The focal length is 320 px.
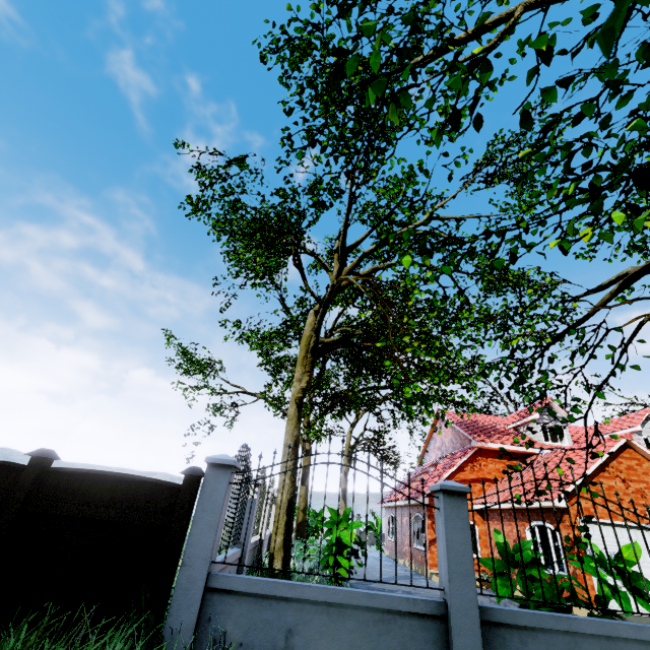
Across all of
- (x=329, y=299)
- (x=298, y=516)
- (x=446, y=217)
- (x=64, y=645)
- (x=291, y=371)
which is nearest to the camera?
(x=64, y=645)

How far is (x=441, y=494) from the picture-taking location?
4570mm

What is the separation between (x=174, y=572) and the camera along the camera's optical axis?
13.3 feet

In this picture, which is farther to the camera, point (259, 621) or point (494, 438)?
point (494, 438)

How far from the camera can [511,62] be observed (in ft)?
19.0

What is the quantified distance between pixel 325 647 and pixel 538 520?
12.8m

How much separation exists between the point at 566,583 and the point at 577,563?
118 cm

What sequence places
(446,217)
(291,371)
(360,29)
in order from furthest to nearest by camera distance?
(291,371) → (446,217) → (360,29)

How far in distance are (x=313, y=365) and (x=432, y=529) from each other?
1175cm

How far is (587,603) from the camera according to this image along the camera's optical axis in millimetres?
4754

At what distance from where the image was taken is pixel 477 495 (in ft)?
55.9

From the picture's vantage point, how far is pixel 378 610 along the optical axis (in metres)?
3.96

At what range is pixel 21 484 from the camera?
4.34 metres

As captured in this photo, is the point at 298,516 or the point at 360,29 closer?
the point at 360,29

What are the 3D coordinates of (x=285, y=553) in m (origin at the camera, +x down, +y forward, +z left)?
(6.17, 8.80, 1.06)

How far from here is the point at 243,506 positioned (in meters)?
6.77

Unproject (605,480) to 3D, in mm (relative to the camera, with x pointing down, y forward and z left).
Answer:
(5782, 12055, -10416)

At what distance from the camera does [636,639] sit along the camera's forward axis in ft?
13.0

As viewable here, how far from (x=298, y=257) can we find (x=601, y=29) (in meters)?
12.4

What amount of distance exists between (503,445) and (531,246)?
19.4 metres

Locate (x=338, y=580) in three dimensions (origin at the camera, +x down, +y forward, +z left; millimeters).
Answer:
(7473, 9508, -401)

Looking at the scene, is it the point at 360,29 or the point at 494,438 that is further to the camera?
the point at 494,438

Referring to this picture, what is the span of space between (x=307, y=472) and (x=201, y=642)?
15912mm
